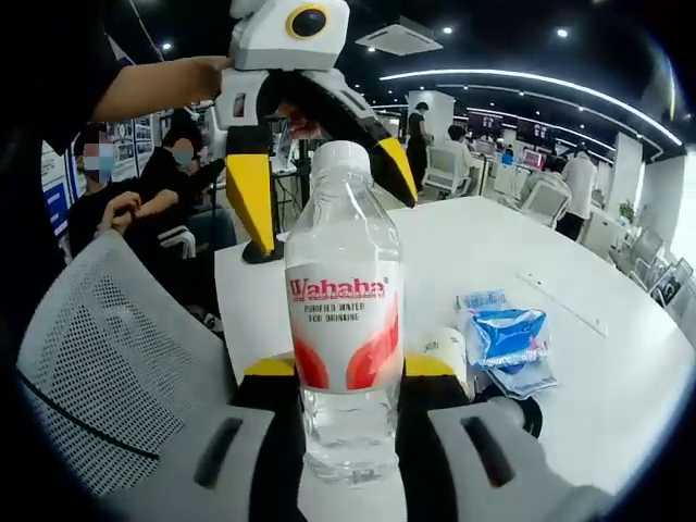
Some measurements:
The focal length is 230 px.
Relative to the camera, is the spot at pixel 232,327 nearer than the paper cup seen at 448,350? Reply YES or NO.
NO
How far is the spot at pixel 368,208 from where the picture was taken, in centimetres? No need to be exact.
9 centimetres
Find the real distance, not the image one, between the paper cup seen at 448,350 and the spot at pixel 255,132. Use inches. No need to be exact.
10 inches
